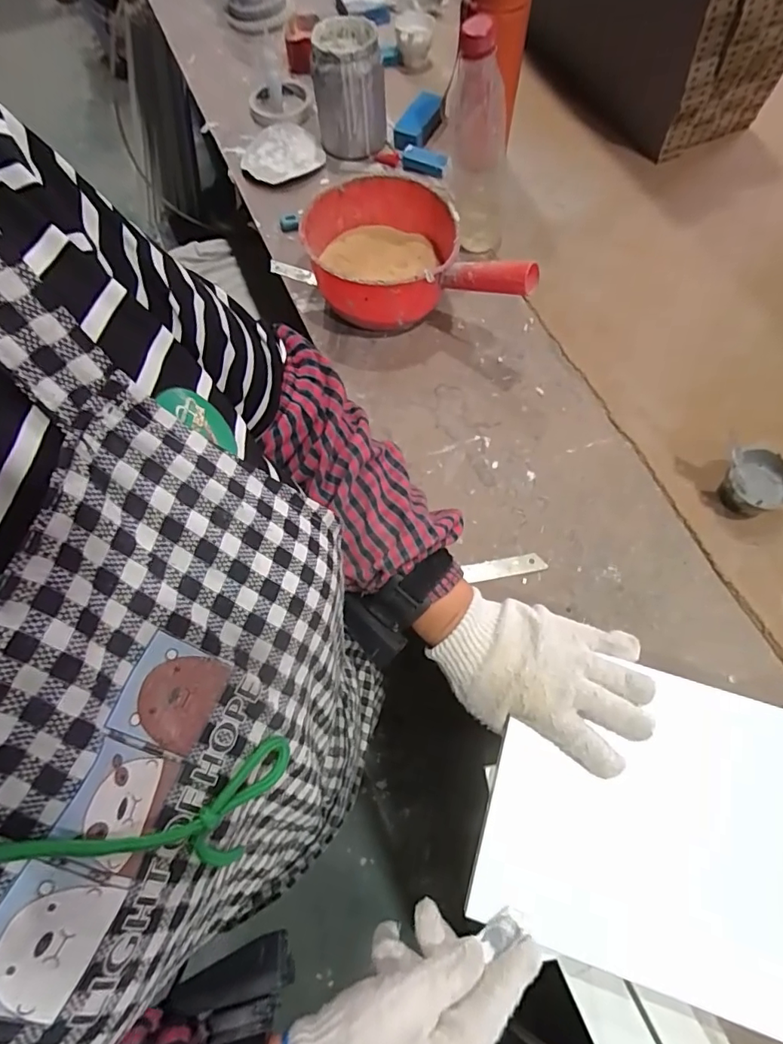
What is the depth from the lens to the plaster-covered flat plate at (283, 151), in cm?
71.1
